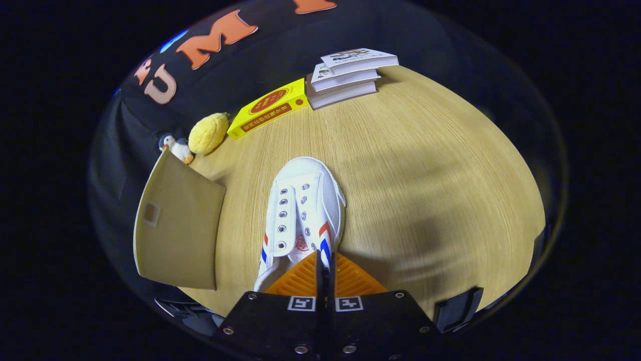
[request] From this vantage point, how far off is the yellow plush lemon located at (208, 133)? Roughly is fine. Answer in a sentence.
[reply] The camera sees the yellow plush lemon located at (208, 133) at a depth of 41 centimeters.
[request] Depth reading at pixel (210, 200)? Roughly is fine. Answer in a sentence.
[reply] The estimated depth of pixel (210, 200) from the camera is 27 centimeters.
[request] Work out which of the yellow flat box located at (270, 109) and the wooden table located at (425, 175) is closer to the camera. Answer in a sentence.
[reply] Between the yellow flat box located at (270, 109) and the wooden table located at (425, 175), the lens is nearest to the wooden table.
